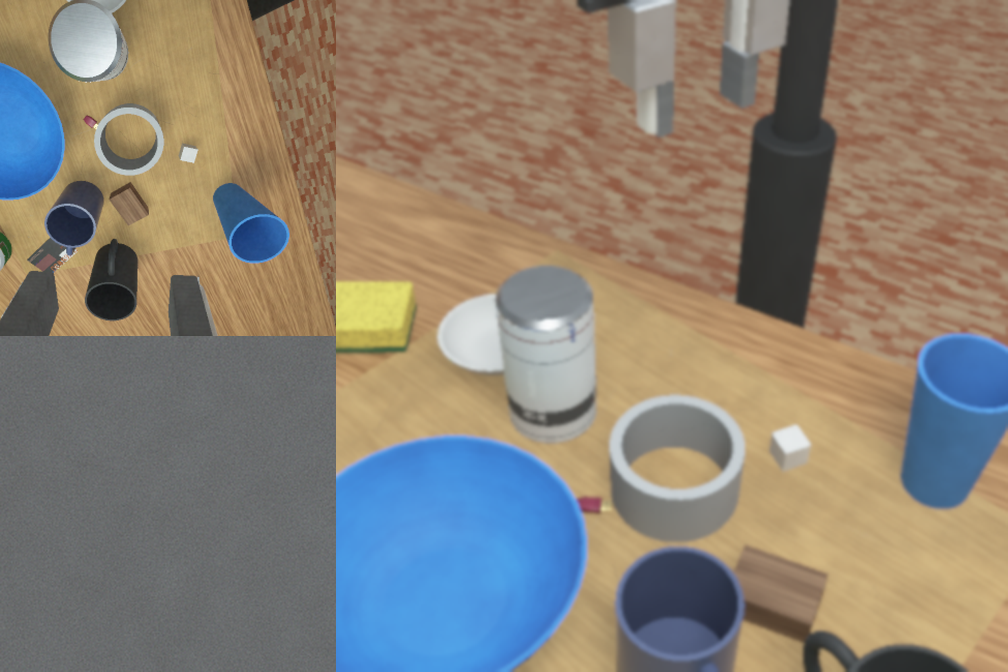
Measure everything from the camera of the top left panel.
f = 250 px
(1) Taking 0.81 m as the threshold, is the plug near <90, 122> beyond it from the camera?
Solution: No
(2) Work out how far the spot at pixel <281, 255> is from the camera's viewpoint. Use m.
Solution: 0.473 m
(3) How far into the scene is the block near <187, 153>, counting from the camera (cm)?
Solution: 36.3 cm
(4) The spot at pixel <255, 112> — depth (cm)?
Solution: 37.5 cm
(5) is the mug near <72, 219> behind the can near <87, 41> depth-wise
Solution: Yes
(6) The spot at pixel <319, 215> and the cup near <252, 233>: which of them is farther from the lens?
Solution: The spot at pixel <319, 215>
